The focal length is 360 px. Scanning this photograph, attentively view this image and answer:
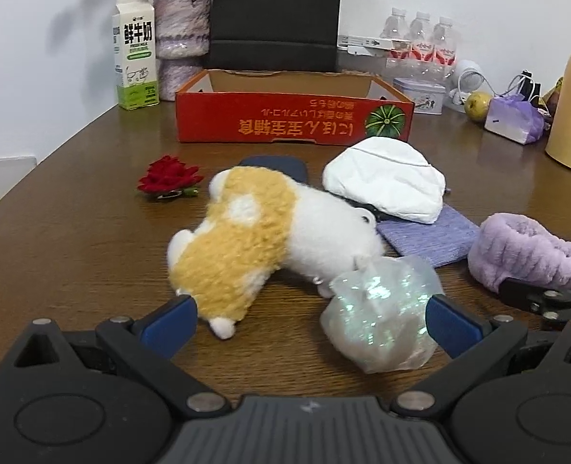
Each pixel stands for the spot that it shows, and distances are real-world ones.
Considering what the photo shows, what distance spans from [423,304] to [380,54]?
62.3cm

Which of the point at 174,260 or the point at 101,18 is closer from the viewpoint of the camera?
the point at 174,260

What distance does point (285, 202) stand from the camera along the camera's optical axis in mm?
212

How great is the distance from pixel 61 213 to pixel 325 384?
0.296 m

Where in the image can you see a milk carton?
(135, 52)

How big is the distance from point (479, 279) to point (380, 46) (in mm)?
551

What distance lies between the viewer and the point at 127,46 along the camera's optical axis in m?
0.563

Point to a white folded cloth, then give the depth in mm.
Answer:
(386, 182), 313 mm

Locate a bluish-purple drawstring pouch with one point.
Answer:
(429,237)

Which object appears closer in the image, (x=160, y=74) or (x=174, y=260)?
(x=174, y=260)

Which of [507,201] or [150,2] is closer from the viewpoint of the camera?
[507,201]

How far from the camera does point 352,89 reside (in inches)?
25.19

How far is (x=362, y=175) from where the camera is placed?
31.5cm

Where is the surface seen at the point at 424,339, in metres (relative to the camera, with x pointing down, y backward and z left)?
(0.053, -0.160, -0.067)

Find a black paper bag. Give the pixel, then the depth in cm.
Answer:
[277,9], 59.4 cm

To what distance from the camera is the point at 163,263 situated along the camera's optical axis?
25.9cm

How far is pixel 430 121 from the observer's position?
0.631 m

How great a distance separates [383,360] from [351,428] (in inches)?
4.44

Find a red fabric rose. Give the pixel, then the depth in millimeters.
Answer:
(169, 174), 323 millimeters

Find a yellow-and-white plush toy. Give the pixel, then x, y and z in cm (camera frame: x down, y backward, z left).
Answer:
(256, 239), at (0.4, -20.3, 1.7)

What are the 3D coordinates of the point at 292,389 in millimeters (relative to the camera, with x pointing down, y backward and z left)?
(83, -176, -3)

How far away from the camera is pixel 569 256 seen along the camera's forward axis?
0.188 m

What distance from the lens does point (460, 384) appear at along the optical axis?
0.064 m
